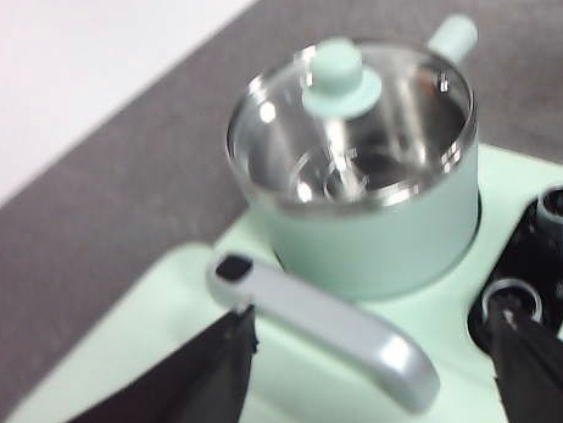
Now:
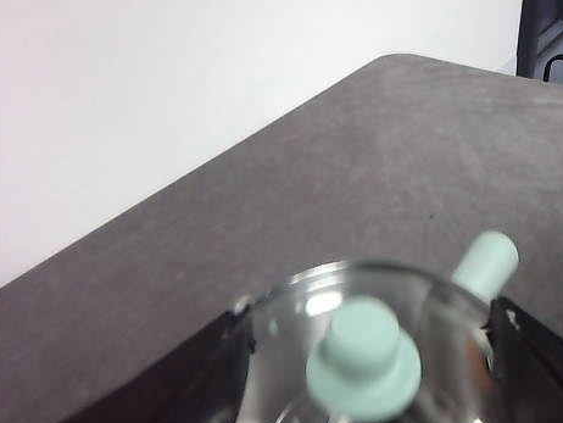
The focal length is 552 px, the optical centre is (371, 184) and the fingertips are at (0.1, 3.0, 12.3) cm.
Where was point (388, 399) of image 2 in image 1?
[358, 103]
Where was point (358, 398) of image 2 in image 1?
[337, 104]
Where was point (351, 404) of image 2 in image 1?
[333, 109]
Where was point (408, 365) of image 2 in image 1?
[371, 84]
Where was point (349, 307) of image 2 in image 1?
[325, 48]
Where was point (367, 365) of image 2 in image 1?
[338, 78]
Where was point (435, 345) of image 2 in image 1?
[404, 94]
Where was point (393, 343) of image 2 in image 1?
[356, 64]
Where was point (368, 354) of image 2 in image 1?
[339, 72]
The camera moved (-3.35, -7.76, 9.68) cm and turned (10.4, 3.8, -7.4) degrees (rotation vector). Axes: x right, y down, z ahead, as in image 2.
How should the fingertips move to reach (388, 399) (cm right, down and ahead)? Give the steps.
In image 1: (358, 103)
Lens distortion: small
Corrected for the turn = (358, 103) rotated by (-10.4, -3.8, 7.4) degrees = (326, 200)
Shift in y = 200 − 399 = -199 px
Pixels from centre = 200 − 184 = 16 px
Depth = (focal length × move down − pixels from centre × move ahead) / shift = (552 × (-7.76) − 16 × 9.68) / (-199) = (-4283.52 − 154.88) / (-199) = -4438.4 / (-199) = 22.3 cm
Right of the camera = (x − centre x) × depth / focal length = (388 − 371) × 22.3 / 552 = 0.7 cm
Down from the camera = (y − centre y) × depth / focal length = (399 − 184) × 22.3 / 552 = 8.7 cm
Offset = (right, down, depth) − fingertips = (0.7, 8.7, 22.3) − (0.1, 3.0, 12.3) = (0.6, 5.7, 10.0) cm
Is that point where the fingertips would close? no
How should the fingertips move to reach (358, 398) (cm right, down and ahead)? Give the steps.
In image 1: (337, 104)
Lens distortion: small
Corrected for the turn = (337, 104) rotated by (-10.4, -3.8, 7.4) degrees = (305, 198)
Shift in y = 198 − 398 = -200 px
Pixels from centre = 198 − 184 = 14 px
Depth = (focal length × move down − pixels from centre × move ahead) / shift = (552 × (-7.76) − 14 × 9.68) / (-200) = (-4283.52 − 135.52) / (-200) = -4419.04 / (-200) = 22.1 cm
Right of the camera = (x − centre x) × depth / focal length = (358 − 371) × 22.1 / 552 = -0.5 cm
Down from the camera = (y − centre y) × depth / focal length = (398 − 184) × 22.1 / 552 = 8.6 cm
Offset = (right, down, depth) − fingertips = (-0.5, 8.6, 22.1) − (0.1, 3.0, 12.3) = (-0.6, 5.6, 9.8) cm
Is that point where the fingertips would close? no
